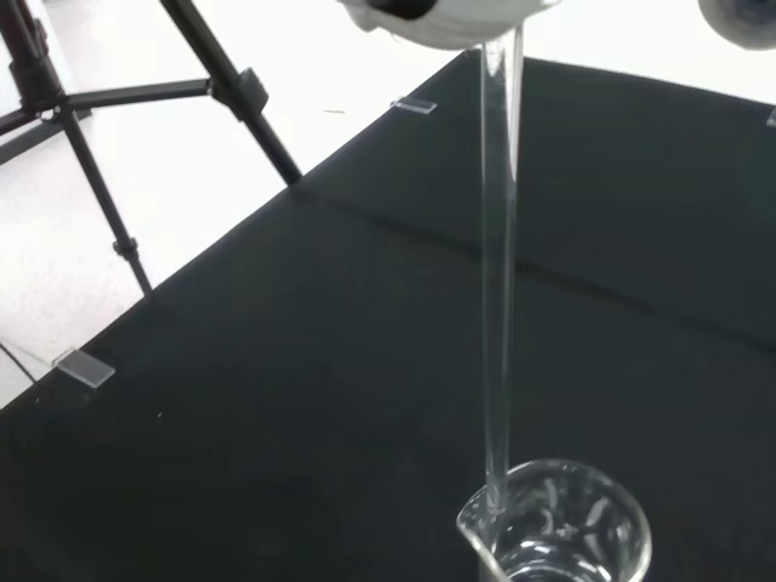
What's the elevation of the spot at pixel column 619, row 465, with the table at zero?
0 mm.
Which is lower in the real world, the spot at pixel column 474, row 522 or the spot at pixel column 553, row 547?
The spot at pixel column 553, row 547.
